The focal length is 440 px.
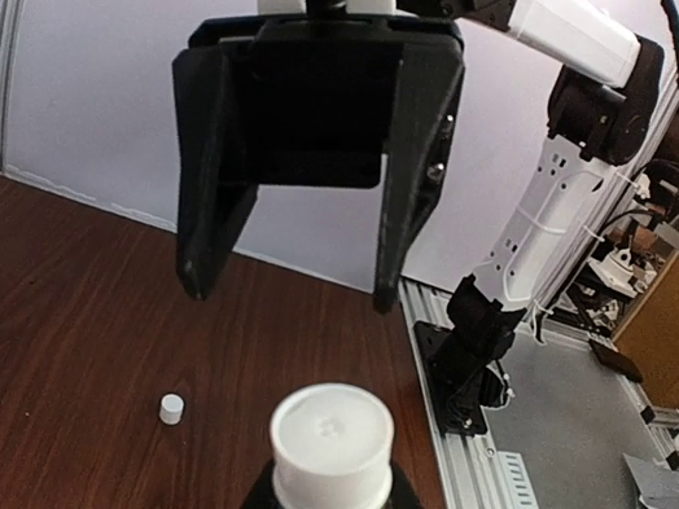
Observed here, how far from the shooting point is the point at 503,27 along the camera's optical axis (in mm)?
227

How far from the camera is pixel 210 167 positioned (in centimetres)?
11.8

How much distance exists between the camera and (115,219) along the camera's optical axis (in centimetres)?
57.3

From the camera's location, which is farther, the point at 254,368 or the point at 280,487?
the point at 254,368

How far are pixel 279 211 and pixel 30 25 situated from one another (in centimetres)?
50.6

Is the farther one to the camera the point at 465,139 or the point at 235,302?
the point at 465,139

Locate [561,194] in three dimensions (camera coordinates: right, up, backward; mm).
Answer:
(219, 58, -390)

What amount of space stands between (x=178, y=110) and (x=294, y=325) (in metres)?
0.440

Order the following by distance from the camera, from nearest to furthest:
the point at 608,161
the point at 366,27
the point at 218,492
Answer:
1. the point at 366,27
2. the point at 218,492
3. the point at 608,161

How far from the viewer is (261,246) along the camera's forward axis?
2.255ft

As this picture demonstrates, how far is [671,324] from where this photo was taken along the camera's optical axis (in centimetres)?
216.4

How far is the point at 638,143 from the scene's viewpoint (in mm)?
349

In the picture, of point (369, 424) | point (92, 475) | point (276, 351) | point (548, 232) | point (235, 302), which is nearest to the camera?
point (369, 424)

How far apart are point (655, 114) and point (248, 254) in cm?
70.7

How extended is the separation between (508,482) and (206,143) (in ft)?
1.616

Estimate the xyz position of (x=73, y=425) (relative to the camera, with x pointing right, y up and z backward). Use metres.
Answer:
(-0.227, -0.147, -0.306)

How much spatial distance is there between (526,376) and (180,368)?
0.514m

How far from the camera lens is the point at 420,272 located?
74.3 centimetres

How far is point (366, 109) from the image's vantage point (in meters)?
0.150

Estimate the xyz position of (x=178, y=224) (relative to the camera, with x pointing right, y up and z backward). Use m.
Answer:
(-0.044, 0.008, -0.114)

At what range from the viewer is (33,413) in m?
0.295

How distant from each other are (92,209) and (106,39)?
9.89 inches
